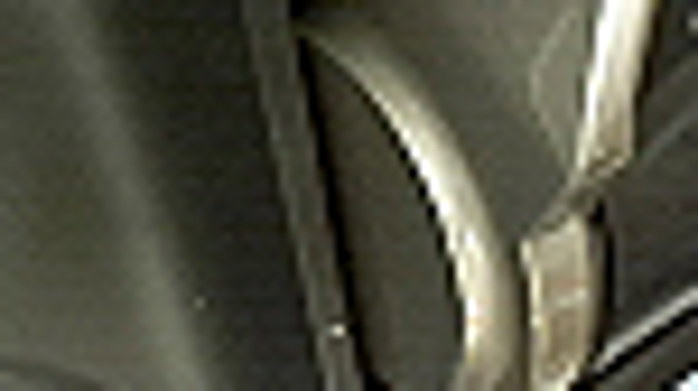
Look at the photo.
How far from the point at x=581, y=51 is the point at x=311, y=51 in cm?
6.9
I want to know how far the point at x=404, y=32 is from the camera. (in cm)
17.1
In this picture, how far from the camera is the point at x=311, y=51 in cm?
18.9
